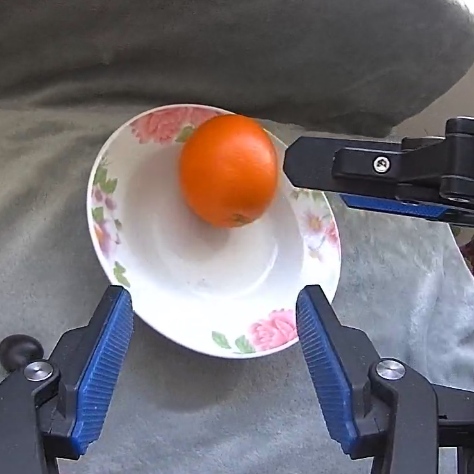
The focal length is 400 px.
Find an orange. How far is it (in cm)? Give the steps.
Position in the image: (227, 161)
Endpoints: (228, 114), (228, 227)
Apparent size = 227 − 114 = 113 px
Real size ≈ 7.2 cm
Distance = focal length × real size ÷ apparent size = 400 × 7.2 ÷ 113 = 25.5 cm
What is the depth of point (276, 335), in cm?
22.4
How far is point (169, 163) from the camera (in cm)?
27.1
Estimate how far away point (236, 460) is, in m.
0.192
